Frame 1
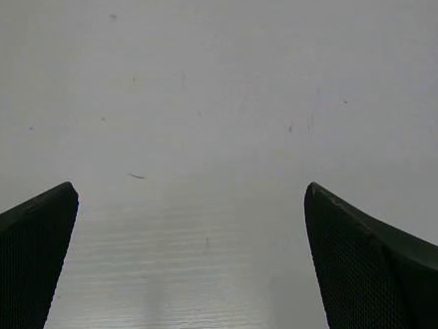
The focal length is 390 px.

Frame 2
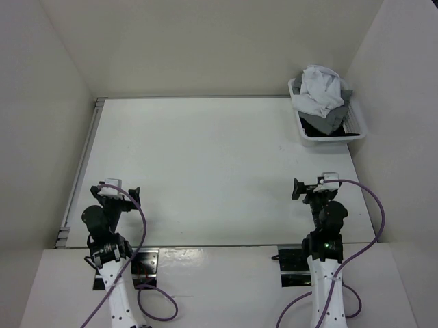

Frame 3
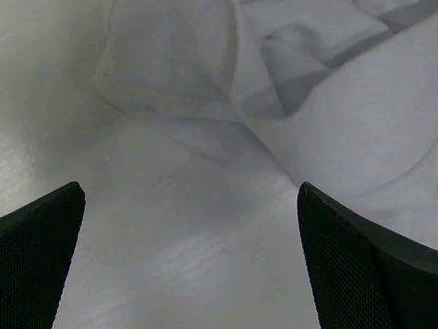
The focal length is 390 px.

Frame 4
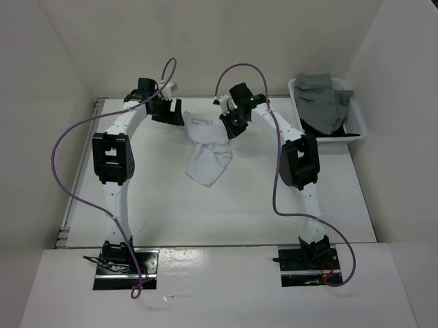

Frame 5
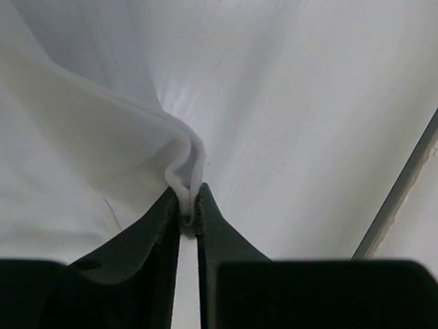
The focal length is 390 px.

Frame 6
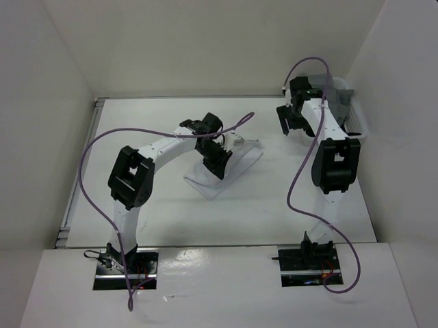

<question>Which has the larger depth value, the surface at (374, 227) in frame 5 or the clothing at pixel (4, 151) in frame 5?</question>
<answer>The surface at (374, 227) in frame 5</answer>
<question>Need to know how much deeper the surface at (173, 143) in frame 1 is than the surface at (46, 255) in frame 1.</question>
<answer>155 millimetres</answer>
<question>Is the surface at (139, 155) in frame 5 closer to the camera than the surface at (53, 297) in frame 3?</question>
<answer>No</answer>
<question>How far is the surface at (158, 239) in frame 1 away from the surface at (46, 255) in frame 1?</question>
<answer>124 millimetres</answer>
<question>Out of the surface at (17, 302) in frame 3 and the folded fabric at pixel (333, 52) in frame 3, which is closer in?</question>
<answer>The surface at (17, 302) in frame 3</answer>
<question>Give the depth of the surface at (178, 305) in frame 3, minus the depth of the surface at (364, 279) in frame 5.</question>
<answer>204 millimetres</answer>
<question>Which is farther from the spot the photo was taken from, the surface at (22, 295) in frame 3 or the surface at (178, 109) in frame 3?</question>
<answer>The surface at (178, 109) in frame 3</answer>
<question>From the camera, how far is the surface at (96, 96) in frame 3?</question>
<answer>200 millimetres</answer>
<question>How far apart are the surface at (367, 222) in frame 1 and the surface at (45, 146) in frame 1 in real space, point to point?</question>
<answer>238 millimetres</answer>
